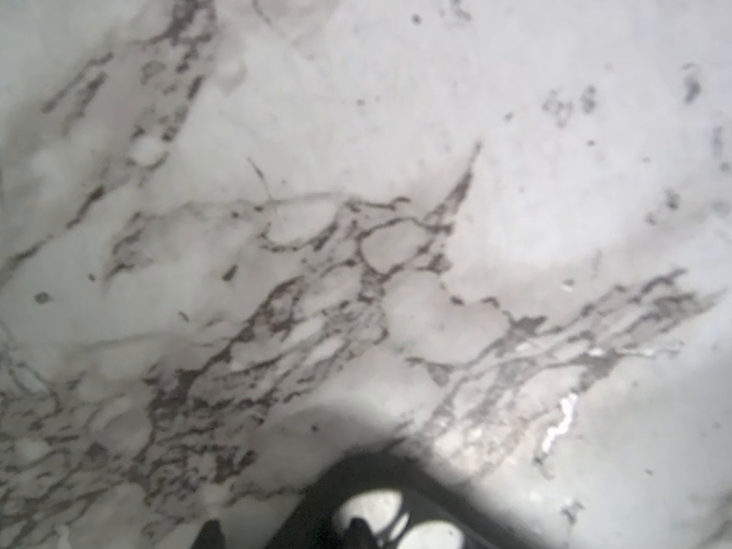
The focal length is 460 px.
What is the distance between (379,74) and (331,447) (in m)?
0.069

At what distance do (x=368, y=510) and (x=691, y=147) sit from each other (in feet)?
0.303

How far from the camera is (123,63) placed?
0.243 feet

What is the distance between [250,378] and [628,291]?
3.05 inches

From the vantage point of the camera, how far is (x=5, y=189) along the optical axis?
72mm

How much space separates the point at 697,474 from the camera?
4.58 inches

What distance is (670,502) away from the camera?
0.381 feet

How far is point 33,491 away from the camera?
82 mm

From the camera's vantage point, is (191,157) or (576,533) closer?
(191,157)

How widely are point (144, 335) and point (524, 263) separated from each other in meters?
0.075

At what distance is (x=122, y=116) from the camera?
7.5 centimetres

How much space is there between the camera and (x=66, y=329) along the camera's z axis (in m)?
0.079

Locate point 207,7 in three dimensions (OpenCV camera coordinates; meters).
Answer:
(-0.028, -0.043, 0.076)

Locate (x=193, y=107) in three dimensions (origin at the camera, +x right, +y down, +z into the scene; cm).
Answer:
(-3.1, -2.8, 7.8)

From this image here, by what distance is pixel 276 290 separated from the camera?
0.087 metres

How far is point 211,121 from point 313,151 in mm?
19

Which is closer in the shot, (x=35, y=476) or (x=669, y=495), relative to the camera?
(x=35, y=476)

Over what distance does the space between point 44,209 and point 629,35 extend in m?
0.110

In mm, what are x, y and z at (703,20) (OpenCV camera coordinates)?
(59, -43, 98)

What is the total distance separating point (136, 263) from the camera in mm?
80

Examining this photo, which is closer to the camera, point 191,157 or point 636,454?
point 191,157
